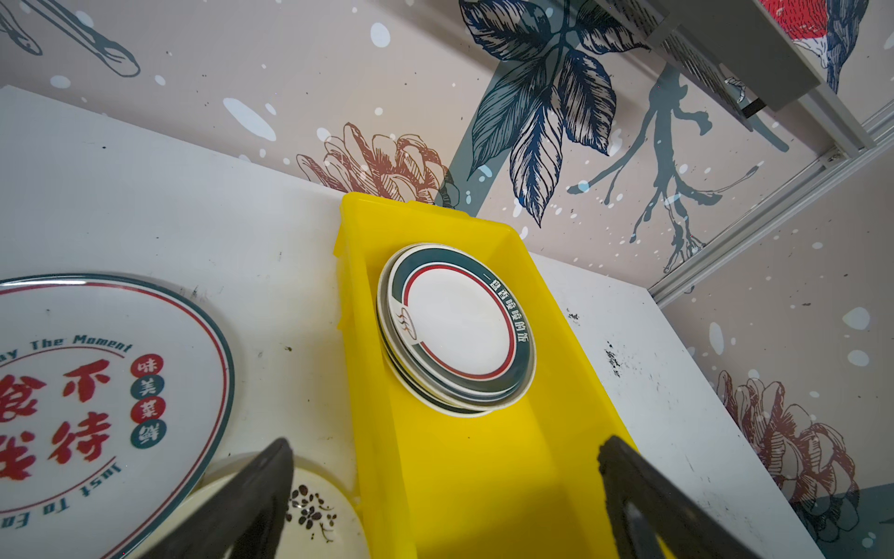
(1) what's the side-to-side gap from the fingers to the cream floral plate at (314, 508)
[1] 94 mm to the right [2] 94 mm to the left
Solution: 2
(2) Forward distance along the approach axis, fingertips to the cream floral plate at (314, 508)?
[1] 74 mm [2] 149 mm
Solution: 1
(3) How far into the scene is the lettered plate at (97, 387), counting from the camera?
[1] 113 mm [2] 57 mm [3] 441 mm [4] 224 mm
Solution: 4
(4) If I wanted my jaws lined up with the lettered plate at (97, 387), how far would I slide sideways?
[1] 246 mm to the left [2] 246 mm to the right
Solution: 1
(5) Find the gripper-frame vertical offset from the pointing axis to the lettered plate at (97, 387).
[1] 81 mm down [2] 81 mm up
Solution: 1
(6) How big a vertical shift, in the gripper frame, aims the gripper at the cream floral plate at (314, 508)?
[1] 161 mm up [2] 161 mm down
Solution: 2
